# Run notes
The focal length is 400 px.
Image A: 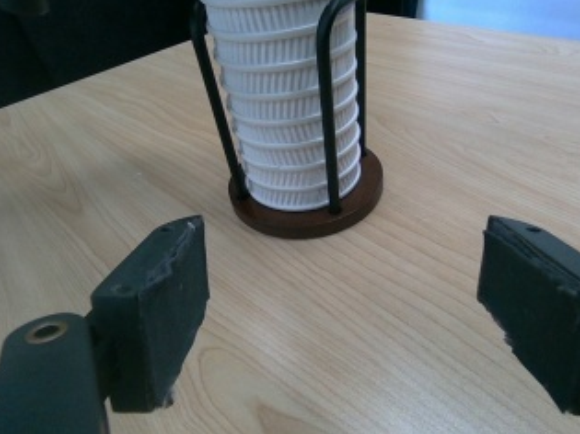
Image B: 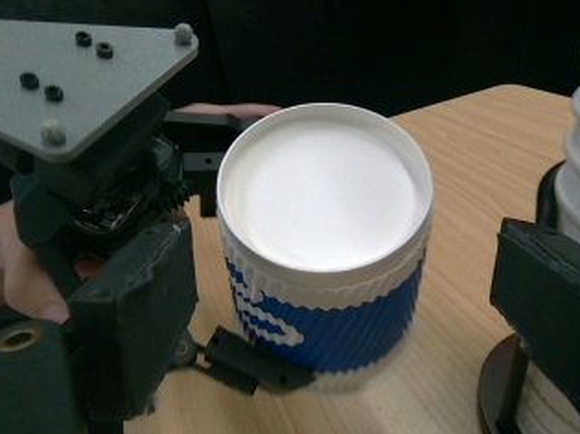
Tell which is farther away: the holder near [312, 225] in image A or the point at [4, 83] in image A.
the point at [4, 83] in image A

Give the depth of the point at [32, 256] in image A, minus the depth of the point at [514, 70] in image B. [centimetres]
-108.9 cm

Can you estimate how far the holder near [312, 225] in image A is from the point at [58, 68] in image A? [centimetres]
120.1 cm

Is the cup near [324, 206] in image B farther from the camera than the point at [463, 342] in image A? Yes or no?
no

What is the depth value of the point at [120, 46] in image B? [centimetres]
12.5 cm

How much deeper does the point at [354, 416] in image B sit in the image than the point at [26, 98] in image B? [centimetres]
10.3 cm

